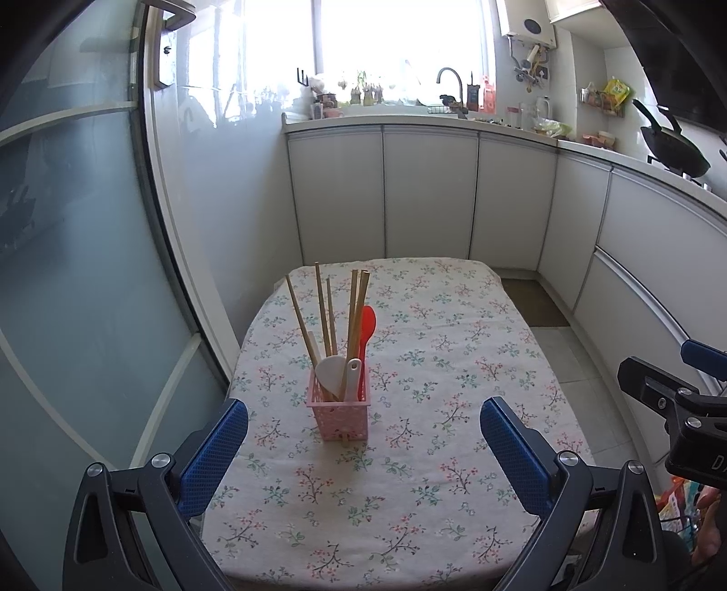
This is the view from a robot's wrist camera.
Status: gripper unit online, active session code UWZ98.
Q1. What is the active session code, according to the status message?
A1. The active session code is UWZ98.

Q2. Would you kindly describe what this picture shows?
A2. The picture shows a bright kitchen with pale cabinets and a cloth-covered table holding a container of utensils, with gripper jaws visible in the foreground.

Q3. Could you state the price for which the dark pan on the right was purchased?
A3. The purchase price of the pan cannot be determined from the photo.

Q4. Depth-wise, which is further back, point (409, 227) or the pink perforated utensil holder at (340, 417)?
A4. point (409, 227)

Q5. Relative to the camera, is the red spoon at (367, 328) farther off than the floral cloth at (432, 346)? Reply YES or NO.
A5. NO

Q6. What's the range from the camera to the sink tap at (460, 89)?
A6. 1072 millimeters

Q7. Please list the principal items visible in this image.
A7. Table, patterned cloth, utensil holder, chopsticks, cabinets, tap, pan, gripper jaws.

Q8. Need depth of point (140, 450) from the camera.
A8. 229 millimeters

